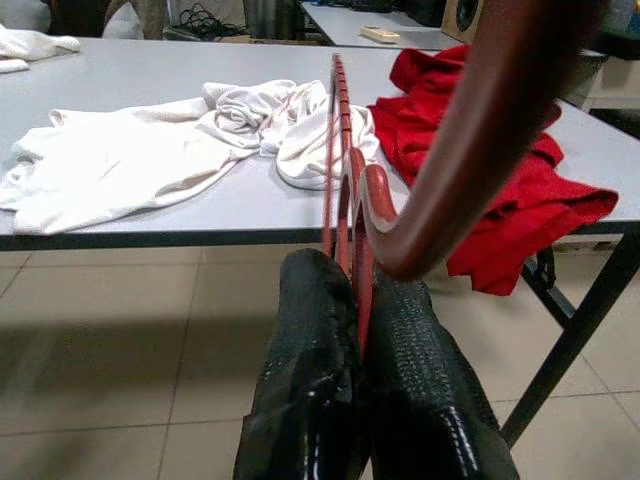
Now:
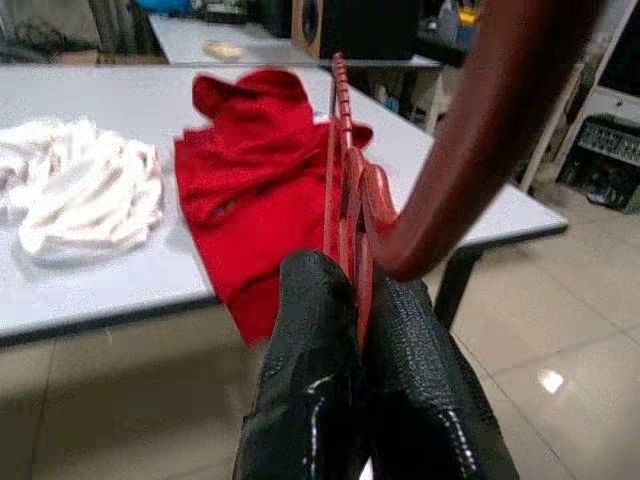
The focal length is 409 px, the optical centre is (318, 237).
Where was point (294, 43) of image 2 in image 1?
[445, 29]
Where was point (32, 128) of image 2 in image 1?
[271, 85]
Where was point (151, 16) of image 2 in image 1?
[303, 4]
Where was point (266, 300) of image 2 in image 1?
[483, 240]
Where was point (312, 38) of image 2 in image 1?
[467, 24]
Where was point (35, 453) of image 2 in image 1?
[183, 371]
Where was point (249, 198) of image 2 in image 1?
hidden
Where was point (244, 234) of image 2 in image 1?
hidden
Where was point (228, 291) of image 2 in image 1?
hidden
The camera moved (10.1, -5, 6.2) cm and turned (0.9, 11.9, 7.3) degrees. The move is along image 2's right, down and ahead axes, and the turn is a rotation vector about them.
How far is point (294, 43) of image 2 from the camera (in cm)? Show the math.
In image 1: (445, 29)
Lens distortion: small
With the camera's turn undone = (445, 29) rotated by (-0.9, -11.9, -7.3) degrees = (330, 35)
Shift in x = 330 - 294 = 36 px
Pixels from centre = 330 - 318 = 12 px
Depth = (focal length * move right - pixels from centre * move ahead) / shift = (409 * 10.1 - 12 * 6.2) / 36 = (4130.9 - 74.4) / 36 = 4056.5 / 36 = 112.7 cm
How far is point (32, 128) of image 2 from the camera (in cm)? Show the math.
In image 1: (271, 85)
Lens distortion: small
With the camera's turn undone = (271, 85) rotated by (-0.9, -11.9, -7.3) degrees = (162, 98)
Shift in x = 162 - 32 = 130 px
Pixels from centre = 162 - 318 = -156 px
Depth = (focal length * move right - pixels from centre * move ahead) / shift = (409 * 10.1 - (-156) * 6.2) / 130 = (4130.9 - (-967.2)) / 130 = 5098.1 / 130 = 39.2 cm
